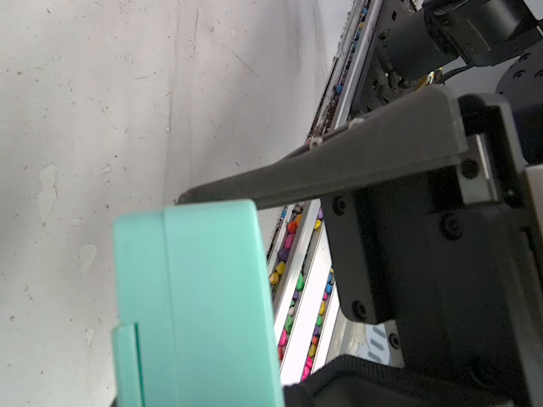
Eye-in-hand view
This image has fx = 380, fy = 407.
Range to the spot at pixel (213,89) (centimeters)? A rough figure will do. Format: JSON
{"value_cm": 32}
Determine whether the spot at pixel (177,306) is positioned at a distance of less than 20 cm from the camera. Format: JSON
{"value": true}
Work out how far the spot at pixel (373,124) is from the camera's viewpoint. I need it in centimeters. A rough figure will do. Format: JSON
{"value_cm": 12}
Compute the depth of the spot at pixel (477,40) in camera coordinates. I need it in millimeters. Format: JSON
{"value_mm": 370}
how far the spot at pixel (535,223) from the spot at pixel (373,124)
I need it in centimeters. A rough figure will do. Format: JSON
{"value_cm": 5}
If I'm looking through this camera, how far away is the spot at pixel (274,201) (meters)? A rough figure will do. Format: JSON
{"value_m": 0.12}
